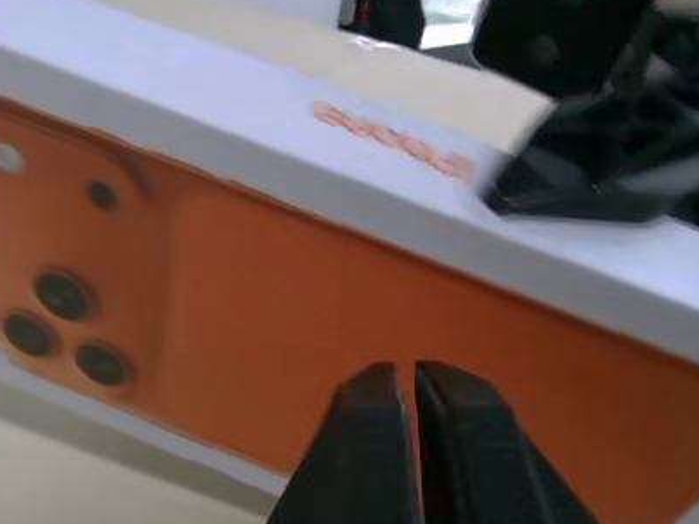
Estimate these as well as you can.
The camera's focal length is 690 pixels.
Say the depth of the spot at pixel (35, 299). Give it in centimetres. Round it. about 16 cm
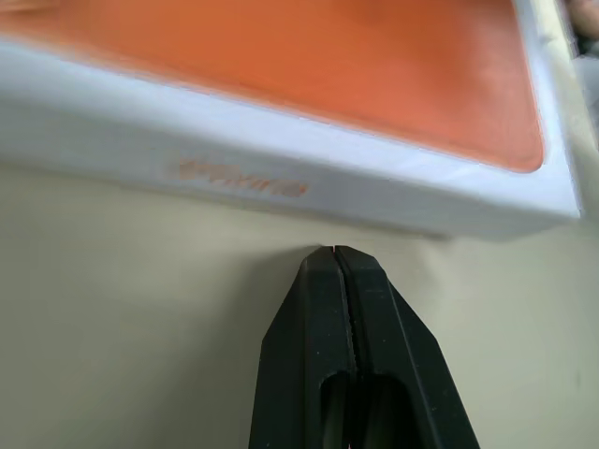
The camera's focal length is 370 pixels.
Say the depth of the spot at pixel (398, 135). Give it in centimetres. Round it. about 8 cm
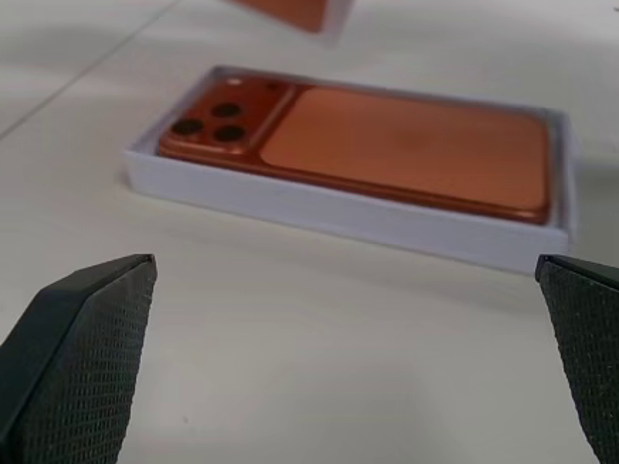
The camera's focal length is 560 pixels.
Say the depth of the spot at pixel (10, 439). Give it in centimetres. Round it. about 6 cm
